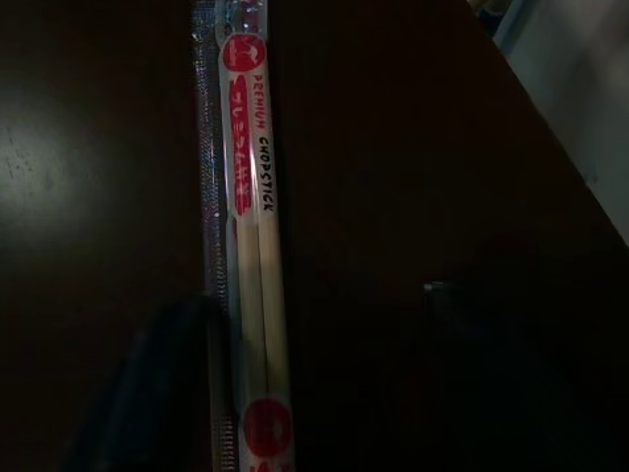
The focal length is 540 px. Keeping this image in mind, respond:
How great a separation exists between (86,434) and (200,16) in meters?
0.10

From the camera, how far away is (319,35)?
129mm

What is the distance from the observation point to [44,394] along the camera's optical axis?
10.5 cm

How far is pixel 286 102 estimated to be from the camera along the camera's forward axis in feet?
0.41

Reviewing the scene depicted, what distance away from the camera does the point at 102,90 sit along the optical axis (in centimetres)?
12.3

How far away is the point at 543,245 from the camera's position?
0.380ft

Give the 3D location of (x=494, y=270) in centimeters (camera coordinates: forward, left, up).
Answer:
(11.5, -3.7, -0.7)

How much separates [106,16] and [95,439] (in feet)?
0.34

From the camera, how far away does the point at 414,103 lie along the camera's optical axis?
12.4 centimetres

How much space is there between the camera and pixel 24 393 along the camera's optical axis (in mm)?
105

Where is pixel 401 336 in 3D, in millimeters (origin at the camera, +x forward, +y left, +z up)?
(111, -18, -20)

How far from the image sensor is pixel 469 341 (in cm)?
8.7

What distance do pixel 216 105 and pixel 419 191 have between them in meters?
0.05

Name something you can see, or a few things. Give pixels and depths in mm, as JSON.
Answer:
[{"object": "packet", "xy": [253, 287], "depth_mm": 103}]
